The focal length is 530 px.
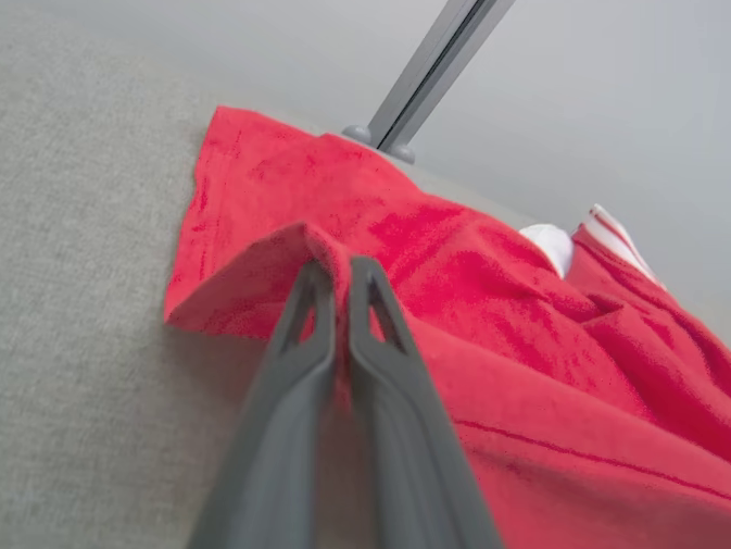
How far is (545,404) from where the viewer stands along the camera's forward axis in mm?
149

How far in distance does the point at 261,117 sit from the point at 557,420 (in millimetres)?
219

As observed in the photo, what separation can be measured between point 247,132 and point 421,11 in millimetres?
403

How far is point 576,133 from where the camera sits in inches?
28.26

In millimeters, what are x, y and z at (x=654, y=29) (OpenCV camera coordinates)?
(348, -294, 619)

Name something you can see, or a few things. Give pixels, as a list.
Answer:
- garment (529, 375)

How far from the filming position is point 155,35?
0.587 metres

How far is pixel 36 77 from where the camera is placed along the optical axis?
0.823 ft

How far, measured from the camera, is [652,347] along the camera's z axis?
261 millimetres

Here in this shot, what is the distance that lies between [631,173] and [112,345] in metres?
0.779

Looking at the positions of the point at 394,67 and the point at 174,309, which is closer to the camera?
the point at 174,309

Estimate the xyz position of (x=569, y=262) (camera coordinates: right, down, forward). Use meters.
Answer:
(0.135, -0.008, 0.354)

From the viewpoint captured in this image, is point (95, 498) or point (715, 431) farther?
point (715, 431)

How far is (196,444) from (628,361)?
0.664ft

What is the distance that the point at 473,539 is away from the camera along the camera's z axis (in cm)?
5.8

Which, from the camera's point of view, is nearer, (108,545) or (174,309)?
(108,545)

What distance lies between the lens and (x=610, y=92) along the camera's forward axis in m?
0.677

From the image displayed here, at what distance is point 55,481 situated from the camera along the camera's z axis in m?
0.146
